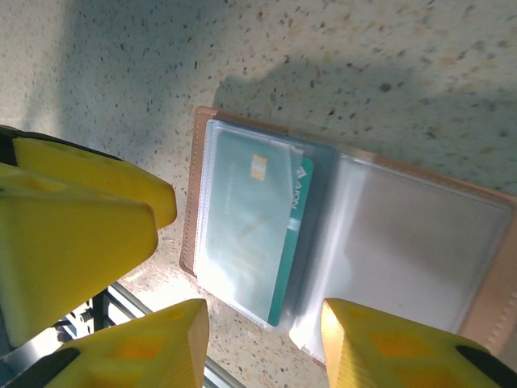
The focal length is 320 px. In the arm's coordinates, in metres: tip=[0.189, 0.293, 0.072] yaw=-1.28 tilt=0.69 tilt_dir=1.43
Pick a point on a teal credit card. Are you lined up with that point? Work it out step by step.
Teal credit card: at (250, 236)
Going straight down, the gripper lands at: (335, 260)
Error right in the image: about -0.042 m
Error up in the image: about 0.003 m
Image right, in the arm's axes = (cos(yaw), sin(yaw)) = (cos(-1.28), sin(-1.28)) = (0.287, -0.958)
Image up, in the arm's axes = (-sin(yaw), cos(yaw)) = (0.958, 0.287)
Move = error right * image right + error up * image up = -0.042 * (0.287, -0.958) + 0.003 * (0.958, 0.287) = (-0.009, 0.041) m
New position = tip + move = (0.189, 0.293) + (-0.009, 0.041) = (0.180, 0.334) m
Distance to move = sqrt((-0.009)^2 + 0.041^2) = 0.042 m
Lined up (within 0.02 m)? 0.042 >= 0.02, so no
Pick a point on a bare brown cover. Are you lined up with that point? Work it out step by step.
Bare brown cover: at (490, 318)
Going straight down, the gripper lands at: (335, 260)
Error right in the image: about 0.054 m
Error up in the image: about -0.008 m
Image right, in the arm's axes = (cos(yaw), sin(yaw)) = (cos(-1.28), sin(-1.28)) = (0.287, -0.958)
Image up, in the arm's axes = (-sin(yaw), cos(yaw)) = (0.958, 0.287)
Move = error right * image right + error up * image up = 0.054 * (0.287, -0.958) + (-0.008) * (0.958, 0.287) = (0.008, -0.054) m
New position = tip + move = (0.189, 0.293) + (0.008, -0.054) = (0.197, 0.239) m
Distance to move = sqrt(0.008^2 + (-0.054)^2) = 0.055 m
Lined up (within 0.02 m)? 0.055 >= 0.02, so no
